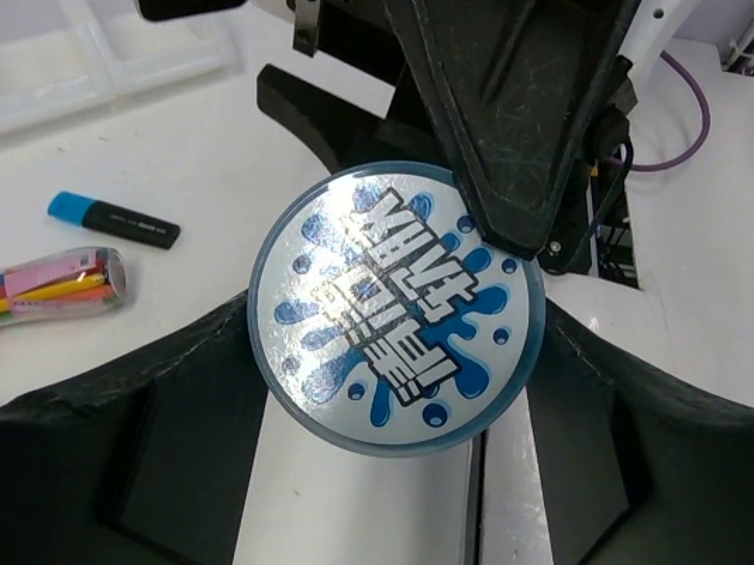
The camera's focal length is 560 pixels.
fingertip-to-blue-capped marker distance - 39 cm
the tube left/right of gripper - Left
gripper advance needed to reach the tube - 13 cm
